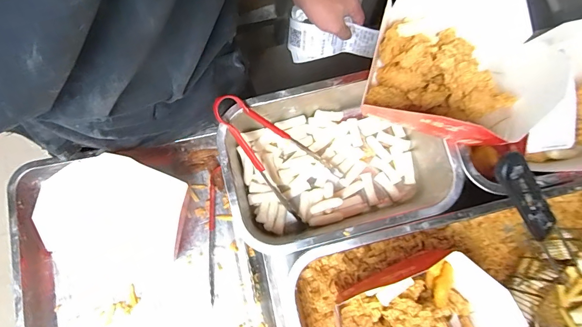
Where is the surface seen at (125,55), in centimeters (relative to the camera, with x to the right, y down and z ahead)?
(-13.9, -9.1, 28.9)

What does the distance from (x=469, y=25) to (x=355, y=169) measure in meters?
0.253

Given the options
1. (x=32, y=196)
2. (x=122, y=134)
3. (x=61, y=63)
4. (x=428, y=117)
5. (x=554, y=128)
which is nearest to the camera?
(x=61, y=63)

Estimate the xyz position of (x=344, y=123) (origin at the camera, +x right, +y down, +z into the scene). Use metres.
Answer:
(0.087, -0.067, 0.583)

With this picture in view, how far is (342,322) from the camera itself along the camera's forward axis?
454 millimetres

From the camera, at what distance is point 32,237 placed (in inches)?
21.92

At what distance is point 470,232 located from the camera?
561 mm

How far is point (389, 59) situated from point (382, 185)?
0.203 metres

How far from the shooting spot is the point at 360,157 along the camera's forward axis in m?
0.579

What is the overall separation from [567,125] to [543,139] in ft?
0.126

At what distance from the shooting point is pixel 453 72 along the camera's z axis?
431 mm

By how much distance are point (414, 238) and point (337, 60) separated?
0.968 metres

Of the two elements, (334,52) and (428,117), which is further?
(334,52)

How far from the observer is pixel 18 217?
0.541 meters

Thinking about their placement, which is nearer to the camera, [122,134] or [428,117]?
[428,117]

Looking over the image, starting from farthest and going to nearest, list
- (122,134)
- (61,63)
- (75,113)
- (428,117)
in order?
(122,134), (428,117), (75,113), (61,63)

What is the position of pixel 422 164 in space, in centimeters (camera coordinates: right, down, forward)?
(20.8, 0.1, 56.7)

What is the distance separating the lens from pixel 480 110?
44.2 centimetres

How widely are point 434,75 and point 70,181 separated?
1.780 ft

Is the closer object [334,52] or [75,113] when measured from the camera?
[75,113]

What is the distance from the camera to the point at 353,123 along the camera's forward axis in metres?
0.584

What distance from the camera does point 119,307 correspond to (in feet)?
1.874

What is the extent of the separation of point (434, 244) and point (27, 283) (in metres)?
0.627
